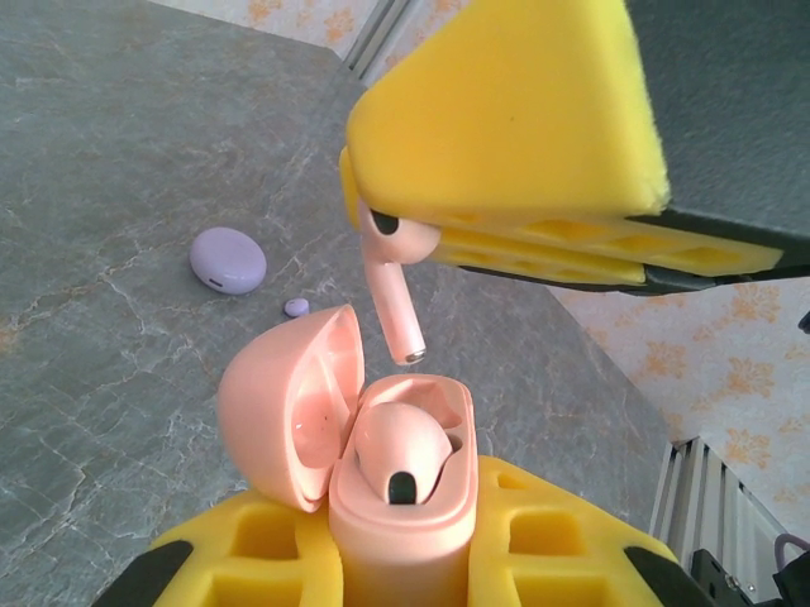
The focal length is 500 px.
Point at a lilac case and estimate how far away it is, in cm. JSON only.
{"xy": [228, 259], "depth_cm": 31.7}
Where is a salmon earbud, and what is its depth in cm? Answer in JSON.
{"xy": [394, 305], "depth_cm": 8.3}
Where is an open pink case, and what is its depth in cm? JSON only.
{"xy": [285, 417], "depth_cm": 6.0}
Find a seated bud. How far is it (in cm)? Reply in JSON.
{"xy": [399, 445], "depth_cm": 6.4}
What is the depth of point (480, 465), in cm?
8.1
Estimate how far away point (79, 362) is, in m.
0.241
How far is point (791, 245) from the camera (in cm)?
6.1
